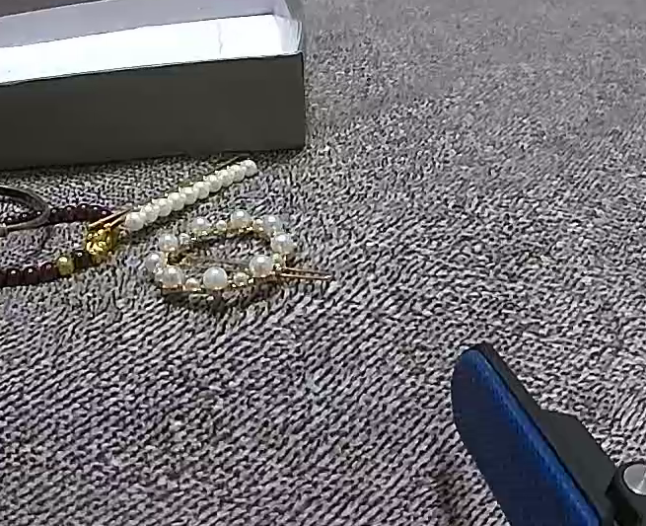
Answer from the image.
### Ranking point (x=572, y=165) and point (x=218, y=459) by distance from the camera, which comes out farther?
Point (x=572, y=165).

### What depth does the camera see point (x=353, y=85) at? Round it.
27 centimetres.

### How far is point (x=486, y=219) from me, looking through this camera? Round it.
18 centimetres.

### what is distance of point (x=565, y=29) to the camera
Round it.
35 centimetres.

